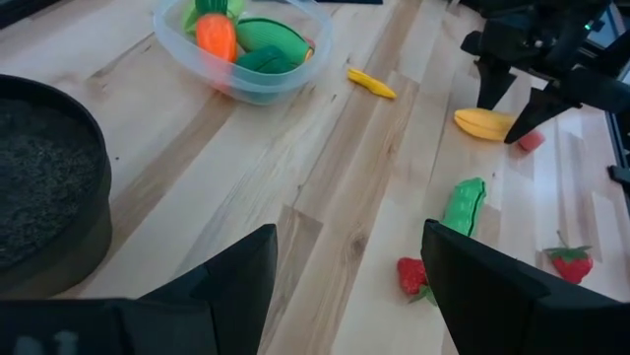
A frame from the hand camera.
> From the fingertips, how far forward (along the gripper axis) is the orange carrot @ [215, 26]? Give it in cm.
24.9cm
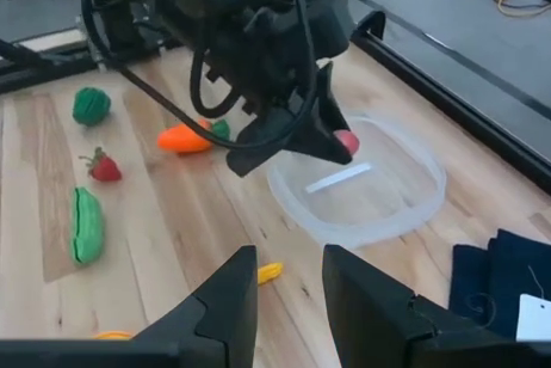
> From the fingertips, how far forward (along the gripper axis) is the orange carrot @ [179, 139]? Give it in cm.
38.7cm
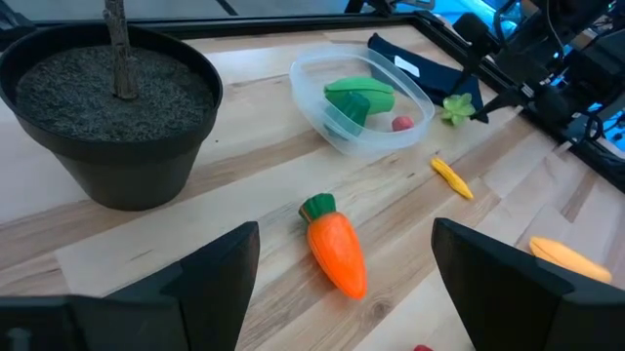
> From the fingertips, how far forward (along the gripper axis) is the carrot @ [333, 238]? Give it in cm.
12.9cm
